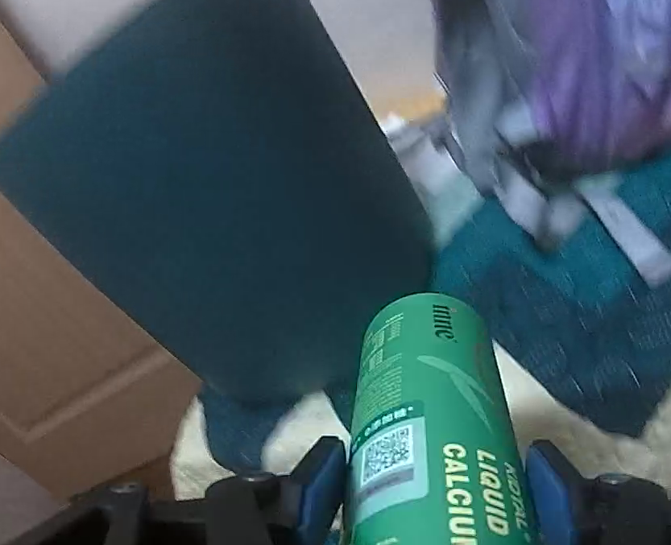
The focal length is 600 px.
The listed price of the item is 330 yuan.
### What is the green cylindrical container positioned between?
The green container is between the two dark jaws of the gripper.

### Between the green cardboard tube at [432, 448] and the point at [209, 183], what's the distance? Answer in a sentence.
Going straight from the green cardboard tube at [432, 448] to the point at [209, 183] covers 9.7 inches.

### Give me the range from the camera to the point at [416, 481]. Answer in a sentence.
Measured from the camera, the point at [416, 481] is 4.2 inches away.

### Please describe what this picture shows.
The picture shows a gripper at a green container labelled as liquid calcium, with a large dark teal object, a brown panelled surface and a purple and grey bag behind it.

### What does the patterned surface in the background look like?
It appears to be a fabric surface patterned in teal, dark blue and cream.

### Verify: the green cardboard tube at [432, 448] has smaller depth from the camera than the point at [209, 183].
yep

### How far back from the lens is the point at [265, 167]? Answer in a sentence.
Relative to the camera, the point at [265, 167] sits at a depth of 13.0 inches.

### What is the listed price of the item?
330 yuan

